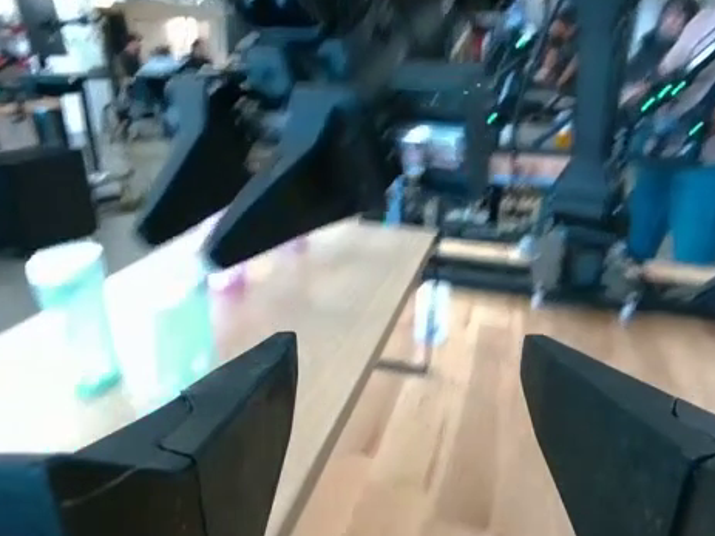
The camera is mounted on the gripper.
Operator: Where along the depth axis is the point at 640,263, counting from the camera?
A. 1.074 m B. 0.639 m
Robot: B
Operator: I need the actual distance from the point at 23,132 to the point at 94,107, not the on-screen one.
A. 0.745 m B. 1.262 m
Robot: A
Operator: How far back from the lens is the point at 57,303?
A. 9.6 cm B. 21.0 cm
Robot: B
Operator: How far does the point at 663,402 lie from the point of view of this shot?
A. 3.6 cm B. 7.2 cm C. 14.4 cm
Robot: B
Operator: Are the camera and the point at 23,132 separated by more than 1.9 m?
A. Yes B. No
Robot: A
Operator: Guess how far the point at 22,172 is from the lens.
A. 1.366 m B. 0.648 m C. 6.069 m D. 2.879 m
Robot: D
